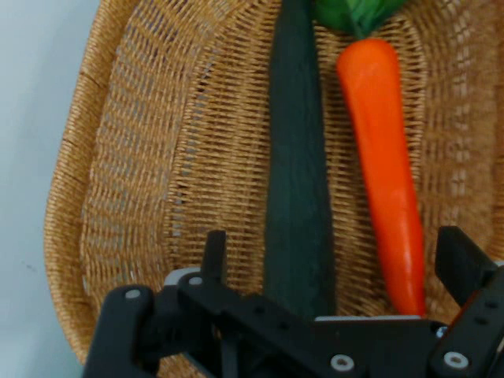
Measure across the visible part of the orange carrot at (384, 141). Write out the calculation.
True size ≈ 17.1 cm
Opposite edges: (361, 40), (423, 313)
Apparent size = √((423 − 361)² + (313 − 40)²) = 280 px
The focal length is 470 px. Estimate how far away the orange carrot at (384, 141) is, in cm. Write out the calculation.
Depth = focal length × true size / apparent size = 470 × 17.1 / 280 = 28.7 cm
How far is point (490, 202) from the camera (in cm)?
25.8
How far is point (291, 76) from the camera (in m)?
0.314
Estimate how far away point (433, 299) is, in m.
0.273
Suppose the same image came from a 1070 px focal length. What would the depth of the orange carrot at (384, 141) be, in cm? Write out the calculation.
Depth = focal length × true size / apparent size = 1070 × 17.1 / 280 = 65.3 cm
